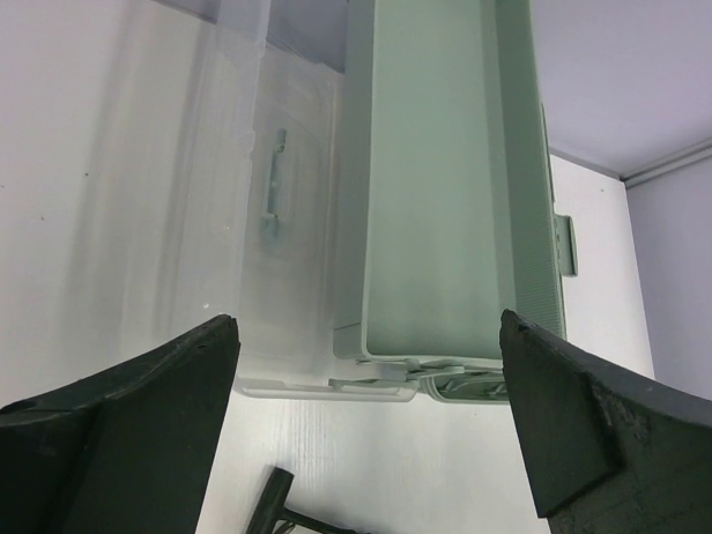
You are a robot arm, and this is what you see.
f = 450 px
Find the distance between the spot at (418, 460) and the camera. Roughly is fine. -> About 54 centimeters
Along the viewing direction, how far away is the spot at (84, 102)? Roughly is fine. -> About 44 centimeters
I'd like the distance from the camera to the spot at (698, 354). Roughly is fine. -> About 82 centimeters
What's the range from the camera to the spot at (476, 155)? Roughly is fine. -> About 38 centimeters
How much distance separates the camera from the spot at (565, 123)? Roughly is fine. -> About 76 centimeters
